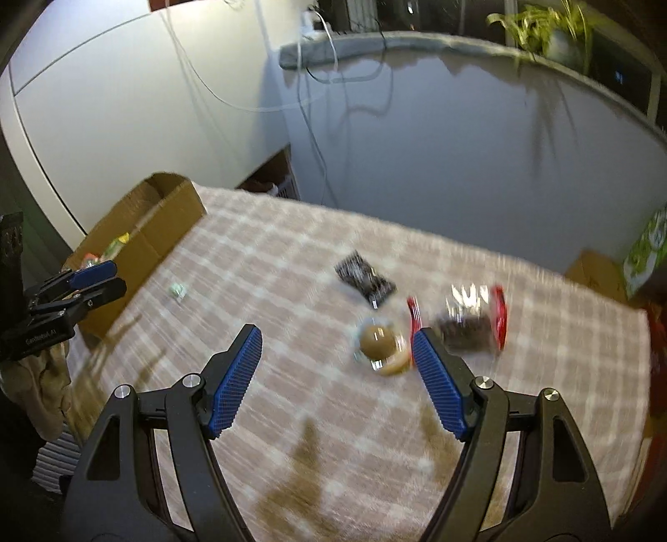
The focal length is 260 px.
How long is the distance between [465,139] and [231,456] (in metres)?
0.683

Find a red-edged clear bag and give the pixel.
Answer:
[472,322]

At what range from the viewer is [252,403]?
17.3 cm

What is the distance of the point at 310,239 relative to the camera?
0.910 feet

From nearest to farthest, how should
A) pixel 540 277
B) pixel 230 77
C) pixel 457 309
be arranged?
pixel 457 309 → pixel 540 277 → pixel 230 77

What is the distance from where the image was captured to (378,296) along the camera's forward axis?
0.216 metres

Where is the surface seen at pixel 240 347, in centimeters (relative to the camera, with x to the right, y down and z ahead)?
(-3.7, 3.3, 9.2)

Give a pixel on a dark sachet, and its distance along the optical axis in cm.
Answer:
(366, 279), 22.3 cm

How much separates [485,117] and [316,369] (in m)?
0.588

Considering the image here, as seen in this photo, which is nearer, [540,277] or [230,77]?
[540,277]

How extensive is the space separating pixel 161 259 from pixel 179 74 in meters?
0.406

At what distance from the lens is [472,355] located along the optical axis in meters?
0.172

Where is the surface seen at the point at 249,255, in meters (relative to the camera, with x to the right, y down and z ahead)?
(-0.096, -0.009, 0.275)

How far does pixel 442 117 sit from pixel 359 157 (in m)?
0.273

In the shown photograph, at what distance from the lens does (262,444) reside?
0.151 m

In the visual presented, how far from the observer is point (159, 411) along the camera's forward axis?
0.186 feet

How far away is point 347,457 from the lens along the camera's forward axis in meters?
0.140

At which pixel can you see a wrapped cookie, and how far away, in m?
(382, 345), 0.180 m

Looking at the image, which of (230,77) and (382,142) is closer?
(230,77)

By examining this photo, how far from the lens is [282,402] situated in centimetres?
17.3
